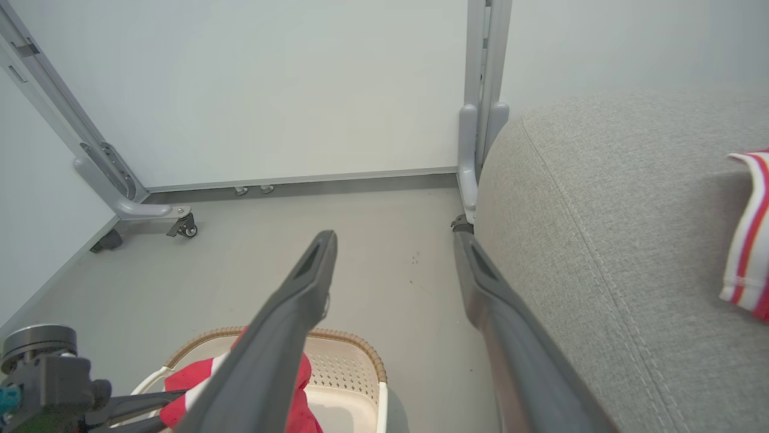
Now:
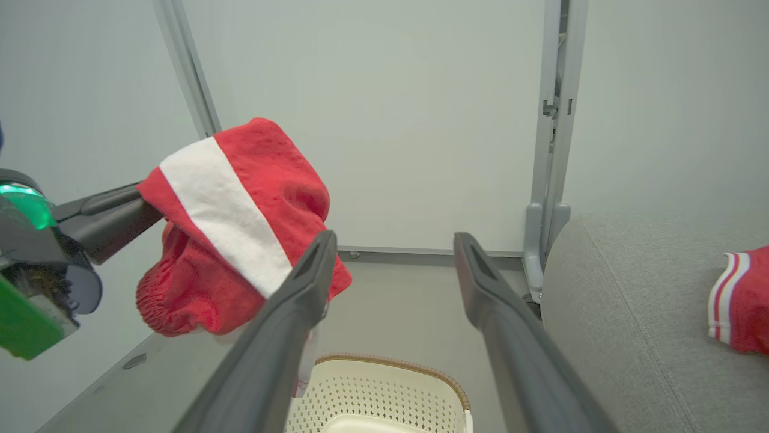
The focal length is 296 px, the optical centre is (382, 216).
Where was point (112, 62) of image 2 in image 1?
out of view
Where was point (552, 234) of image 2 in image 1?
[488, 142]
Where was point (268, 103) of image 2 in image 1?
out of view
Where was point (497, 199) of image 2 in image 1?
[424, 104]
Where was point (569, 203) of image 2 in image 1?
[507, 102]
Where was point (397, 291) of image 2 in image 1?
[318, 227]
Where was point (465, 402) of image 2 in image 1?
[381, 371]
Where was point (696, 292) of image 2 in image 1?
[686, 218]
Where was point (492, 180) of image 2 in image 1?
[417, 78]
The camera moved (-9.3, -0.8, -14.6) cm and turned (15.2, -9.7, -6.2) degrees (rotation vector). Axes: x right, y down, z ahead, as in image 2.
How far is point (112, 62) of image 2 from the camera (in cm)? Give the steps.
Match in image 1: out of view, so can't triangulate
Depth ≈ 64.5 cm
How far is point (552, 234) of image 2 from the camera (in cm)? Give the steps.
Match in image 1: (488, 142)
Lens distortion: small
Corrected for the turn = (488, 142) rotated by (-15.2, 9.7, 6.2) degrees = (549, 235)
Parallax in x = 549 - 552 = -3 px, too small to triangulate
Depth ≈ 80.4 cm
